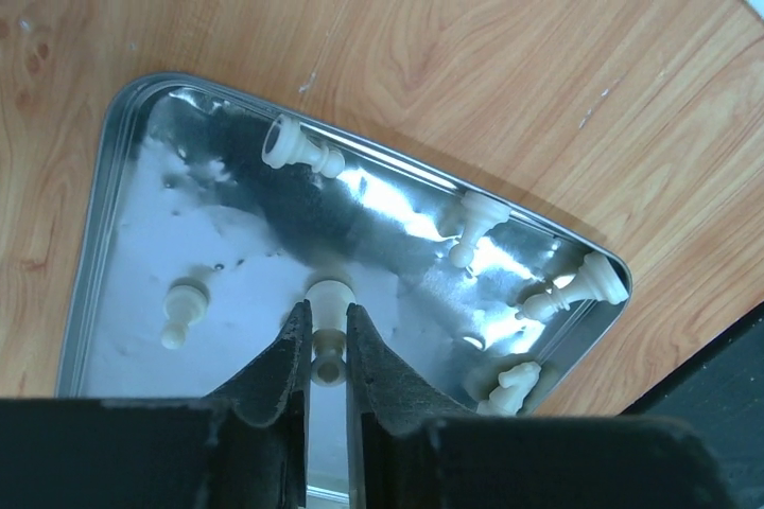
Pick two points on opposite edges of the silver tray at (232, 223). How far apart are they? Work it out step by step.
Actual size: about 19.2 cm
Edges: (86, 228), (610, 324)
Size in pixels = sqrt((610 - 86)^2 + (324 - 228)^2) = 533 px
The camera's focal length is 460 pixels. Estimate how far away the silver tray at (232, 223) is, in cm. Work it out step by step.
Depth = focal length * actual size / size in pixels = 460 * 19.2 / 533 = 16.6 cm
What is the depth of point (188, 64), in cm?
13.0
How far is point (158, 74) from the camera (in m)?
0.13
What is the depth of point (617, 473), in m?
0.03
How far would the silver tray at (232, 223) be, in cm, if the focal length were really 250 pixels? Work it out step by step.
Depth = focal length * actual size / size in pixels = 250 * 19.2 / 533 = 9.0 cm
